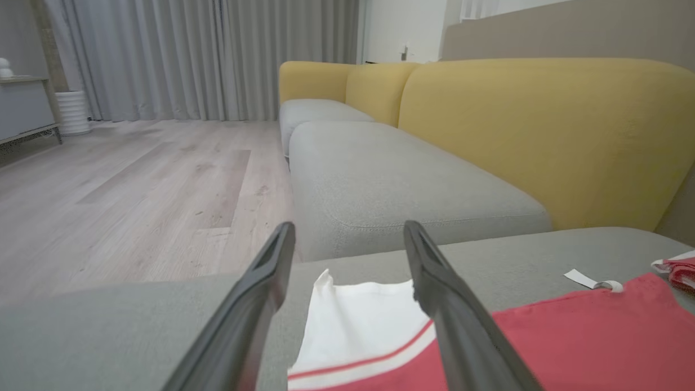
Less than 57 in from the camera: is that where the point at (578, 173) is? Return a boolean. true
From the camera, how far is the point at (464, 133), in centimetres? 101.6
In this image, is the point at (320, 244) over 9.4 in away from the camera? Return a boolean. true
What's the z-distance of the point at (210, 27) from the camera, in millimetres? 2924
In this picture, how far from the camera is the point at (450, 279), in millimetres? 76
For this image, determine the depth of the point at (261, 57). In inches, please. 124.1
